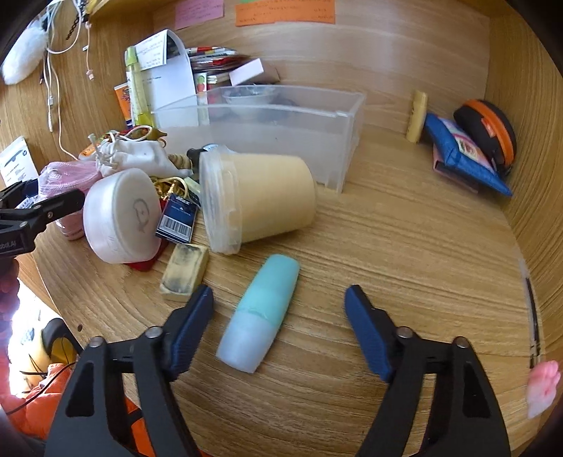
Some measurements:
Prompt: how wide the small teal-capped bottle is? Spell it out.
Response: Twenty-three millimetres

